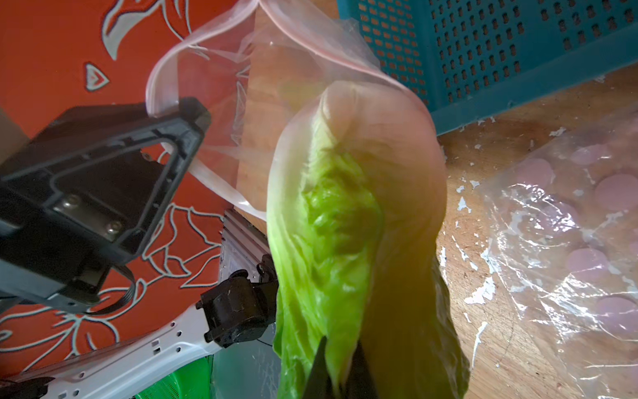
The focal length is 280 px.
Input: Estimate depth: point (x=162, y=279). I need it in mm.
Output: 689 mm or so.
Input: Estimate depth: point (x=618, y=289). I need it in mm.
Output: 196 mm or so.
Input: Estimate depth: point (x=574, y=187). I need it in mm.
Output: 212 mm or so.
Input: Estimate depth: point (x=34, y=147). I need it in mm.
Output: 142 mm or so.
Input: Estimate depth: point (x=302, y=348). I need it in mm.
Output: 84 mm or so.
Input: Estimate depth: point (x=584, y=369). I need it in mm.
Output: 215 mm or so.
